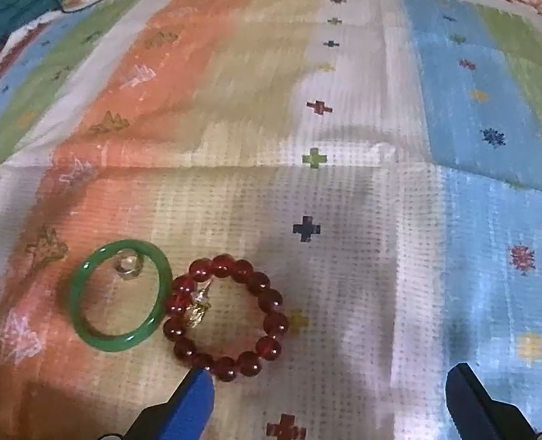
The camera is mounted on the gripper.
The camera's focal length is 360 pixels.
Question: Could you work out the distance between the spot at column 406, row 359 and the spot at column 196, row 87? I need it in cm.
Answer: 27.6 centimeters.

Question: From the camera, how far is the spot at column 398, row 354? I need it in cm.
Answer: 16.6 centimeters.

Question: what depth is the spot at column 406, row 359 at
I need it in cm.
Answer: 16.4 centimeters.

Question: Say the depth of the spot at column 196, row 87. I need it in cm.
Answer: 30.7 centimeters.

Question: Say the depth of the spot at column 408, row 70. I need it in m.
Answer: 0.297 meters.

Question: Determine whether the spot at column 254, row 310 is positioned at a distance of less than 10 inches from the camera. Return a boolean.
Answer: True

